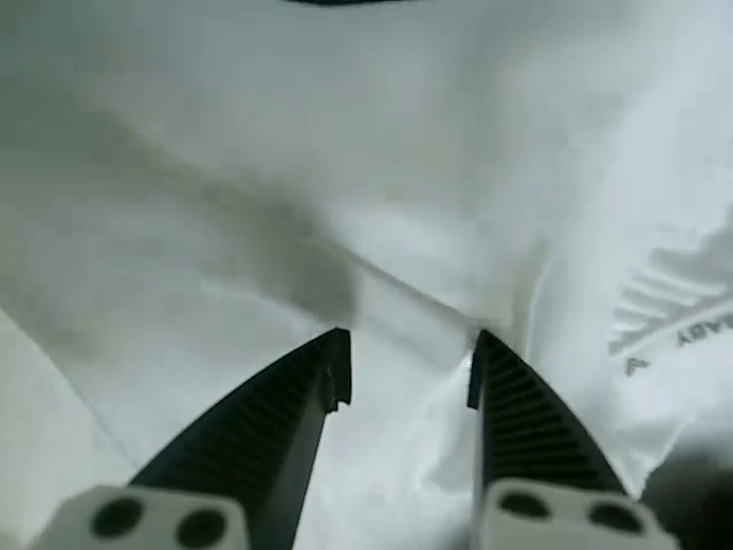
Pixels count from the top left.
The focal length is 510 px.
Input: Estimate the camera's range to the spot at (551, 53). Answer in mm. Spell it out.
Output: One hundred three millimetres
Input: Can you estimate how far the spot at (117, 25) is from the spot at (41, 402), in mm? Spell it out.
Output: One hundred twenty-one millimetres
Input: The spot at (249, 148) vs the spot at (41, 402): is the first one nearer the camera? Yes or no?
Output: Yes
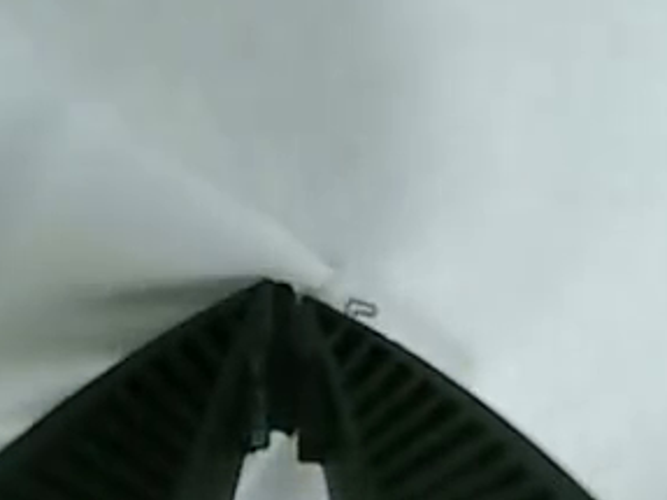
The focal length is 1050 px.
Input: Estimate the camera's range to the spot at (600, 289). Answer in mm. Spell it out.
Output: One hundred twenty-nine millimetres
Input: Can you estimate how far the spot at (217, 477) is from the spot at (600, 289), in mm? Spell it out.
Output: Fifty-two millimetres
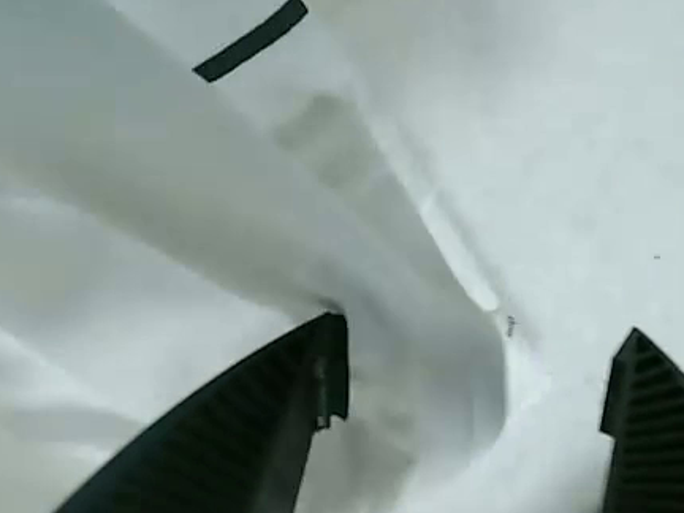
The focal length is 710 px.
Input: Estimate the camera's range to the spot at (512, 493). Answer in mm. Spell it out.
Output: One hundred ninety-five millimetres
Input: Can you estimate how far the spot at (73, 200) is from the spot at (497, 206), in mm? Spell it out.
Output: Ninety-six millimetres
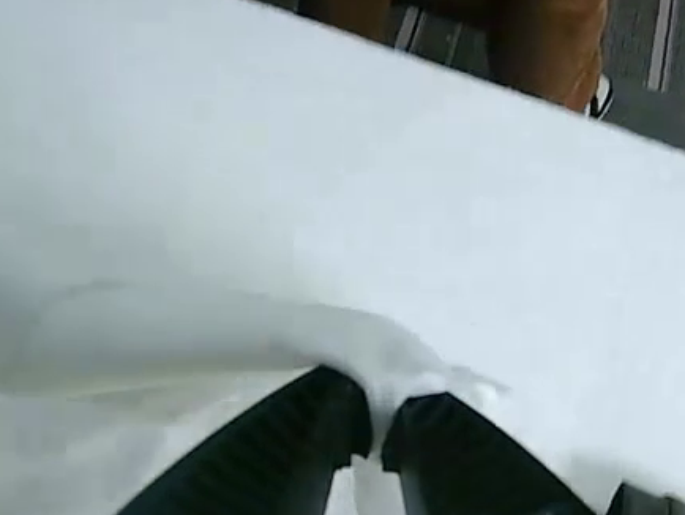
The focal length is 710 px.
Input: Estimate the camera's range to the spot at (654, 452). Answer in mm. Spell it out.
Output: Three hundred twelve millimetres
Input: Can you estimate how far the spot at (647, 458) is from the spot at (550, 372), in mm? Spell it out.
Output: Fifty-eight millimetres
